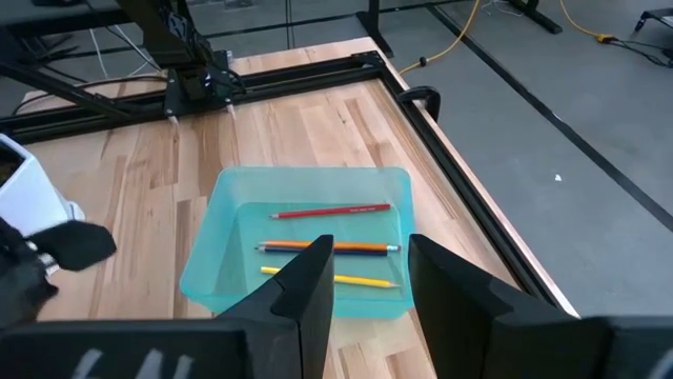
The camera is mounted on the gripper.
> How far do I shift left or right to line up with the green tray at pixel <210, 262>? Tell me briefly.
Looks like 17.5 cm left.
> Question for the scene: gripper goes 45 cm ahead in its facing direction — is the green tray at pixel <210, 262> still beyond it?
No.
